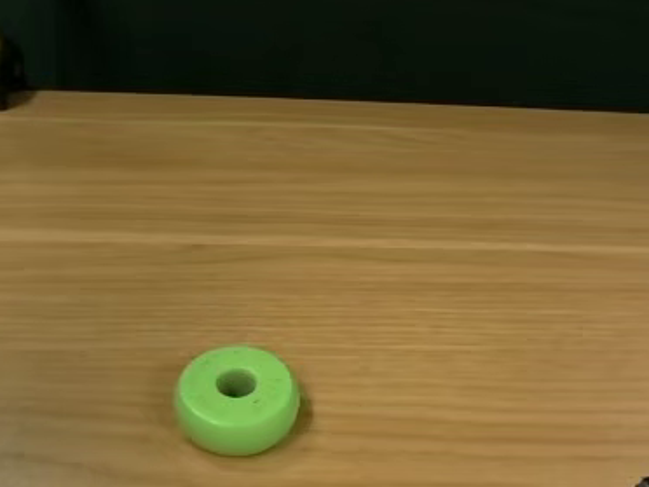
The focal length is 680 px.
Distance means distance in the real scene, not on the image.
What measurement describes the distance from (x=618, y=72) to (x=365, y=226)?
38.2 cm

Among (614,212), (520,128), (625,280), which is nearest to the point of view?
(625,280)

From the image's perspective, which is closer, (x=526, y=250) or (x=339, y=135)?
(x=526, y=250)

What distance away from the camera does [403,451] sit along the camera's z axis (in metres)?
0.29

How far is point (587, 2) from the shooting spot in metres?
0.64

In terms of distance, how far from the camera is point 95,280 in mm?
369

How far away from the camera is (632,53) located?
2.174 ft

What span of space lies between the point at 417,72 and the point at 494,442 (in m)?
0.45

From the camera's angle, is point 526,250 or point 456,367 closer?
point 456,367

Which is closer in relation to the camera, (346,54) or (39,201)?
(39,201)

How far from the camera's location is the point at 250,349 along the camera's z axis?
303mm

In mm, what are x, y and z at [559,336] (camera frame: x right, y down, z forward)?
(122, 49, 358)

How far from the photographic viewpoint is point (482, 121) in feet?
1.93

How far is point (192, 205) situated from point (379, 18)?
308 mm

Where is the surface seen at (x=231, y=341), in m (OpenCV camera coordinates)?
(-0.047, 0.049, 0.336)

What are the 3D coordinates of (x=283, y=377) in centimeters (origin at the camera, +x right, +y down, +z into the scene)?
(-1.8, 5.8, 28.8)

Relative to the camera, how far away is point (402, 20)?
0.65m

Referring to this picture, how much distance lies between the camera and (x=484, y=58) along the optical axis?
2.181 ft

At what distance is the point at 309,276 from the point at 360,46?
345 mm

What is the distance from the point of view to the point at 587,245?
436 millimetres

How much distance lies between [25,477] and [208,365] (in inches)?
3.37

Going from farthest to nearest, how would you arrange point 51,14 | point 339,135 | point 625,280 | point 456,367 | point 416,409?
point 51,14 > point 339,135 > point 625,280 > point 456,367 > point 416,409

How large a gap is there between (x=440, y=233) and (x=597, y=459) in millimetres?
180
